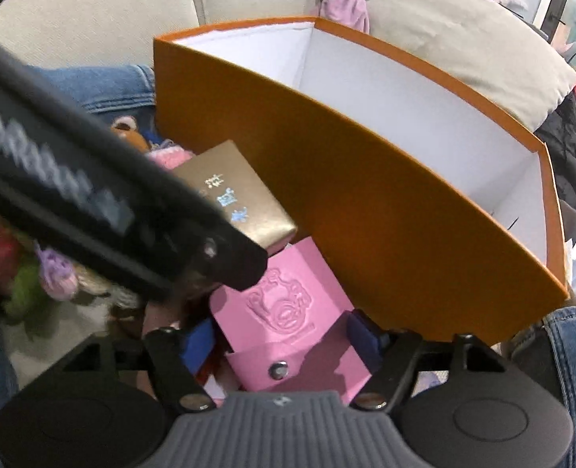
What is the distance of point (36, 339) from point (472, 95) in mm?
422

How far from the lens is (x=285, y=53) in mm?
289

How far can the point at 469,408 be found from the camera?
1.88 inches

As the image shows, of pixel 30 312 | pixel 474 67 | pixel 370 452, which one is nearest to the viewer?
pixel 370 452

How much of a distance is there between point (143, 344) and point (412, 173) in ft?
0.392

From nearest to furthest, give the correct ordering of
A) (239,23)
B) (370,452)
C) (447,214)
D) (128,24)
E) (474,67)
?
(370,452) → (447,214) → (239,23) → (128,24) → (474,67)

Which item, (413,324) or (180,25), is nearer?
(413,324)

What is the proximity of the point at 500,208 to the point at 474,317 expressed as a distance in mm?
206

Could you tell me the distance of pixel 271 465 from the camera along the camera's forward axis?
3.9 centimetres

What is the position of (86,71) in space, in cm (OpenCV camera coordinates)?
(-19.3, -16.1, 21.1)

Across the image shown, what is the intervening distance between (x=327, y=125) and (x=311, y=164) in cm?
2.6

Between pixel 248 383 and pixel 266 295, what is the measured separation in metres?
0.038

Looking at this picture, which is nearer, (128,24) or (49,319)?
(49,319)

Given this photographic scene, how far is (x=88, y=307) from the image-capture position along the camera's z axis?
168 millimetres

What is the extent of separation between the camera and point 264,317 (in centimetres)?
12.1

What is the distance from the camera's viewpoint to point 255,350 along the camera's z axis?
0.116 meters

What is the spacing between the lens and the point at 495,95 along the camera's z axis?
361mm

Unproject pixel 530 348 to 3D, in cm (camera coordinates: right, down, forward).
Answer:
(20.5, 9.3, 17.8)

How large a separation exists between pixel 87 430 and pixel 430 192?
0.453ft

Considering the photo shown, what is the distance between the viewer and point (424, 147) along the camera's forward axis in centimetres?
30.1

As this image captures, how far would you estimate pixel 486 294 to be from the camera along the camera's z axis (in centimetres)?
12.0

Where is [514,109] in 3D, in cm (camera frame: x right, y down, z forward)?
(36.3, -20.5, 34.9)

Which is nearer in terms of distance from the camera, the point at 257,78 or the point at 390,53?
the point at 257,78
